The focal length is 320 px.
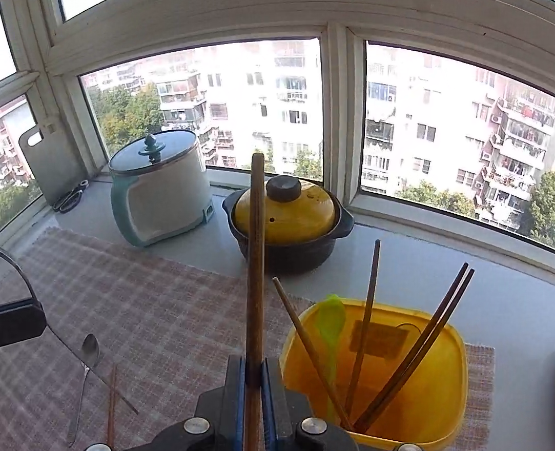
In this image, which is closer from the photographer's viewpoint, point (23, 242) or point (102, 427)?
point (102, 427)

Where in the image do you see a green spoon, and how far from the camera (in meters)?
(329,320), 0.249 meters

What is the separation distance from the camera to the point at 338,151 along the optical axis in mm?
509

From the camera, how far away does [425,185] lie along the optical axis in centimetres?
52.6

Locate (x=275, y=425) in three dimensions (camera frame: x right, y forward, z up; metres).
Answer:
(0.001, 0.073, -0.053)

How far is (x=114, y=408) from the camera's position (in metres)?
0.30

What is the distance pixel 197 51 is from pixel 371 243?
47.7 centimetres

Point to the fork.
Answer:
(12, 258)

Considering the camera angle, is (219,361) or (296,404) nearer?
(296,404)

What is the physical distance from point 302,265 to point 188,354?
0.20 metres

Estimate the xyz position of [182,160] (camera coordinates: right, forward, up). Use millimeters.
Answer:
(-151, 493, 110)

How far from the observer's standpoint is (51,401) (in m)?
0.30

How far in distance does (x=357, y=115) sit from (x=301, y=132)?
123mm

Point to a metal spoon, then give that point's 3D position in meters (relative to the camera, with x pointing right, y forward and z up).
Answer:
(89, 350), at (-0.268, 0.365, -0.170)

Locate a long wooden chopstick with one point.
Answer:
(256, 258)

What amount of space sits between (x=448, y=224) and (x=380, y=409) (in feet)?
1.30

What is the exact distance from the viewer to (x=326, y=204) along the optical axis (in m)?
0.45

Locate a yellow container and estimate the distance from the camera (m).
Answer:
[464,376], 0.189 m

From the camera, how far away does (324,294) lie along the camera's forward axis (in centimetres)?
43.3

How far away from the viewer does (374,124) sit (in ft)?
1.65

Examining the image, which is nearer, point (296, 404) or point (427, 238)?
point (296, 404)

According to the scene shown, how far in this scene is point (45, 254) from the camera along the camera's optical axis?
0.55m
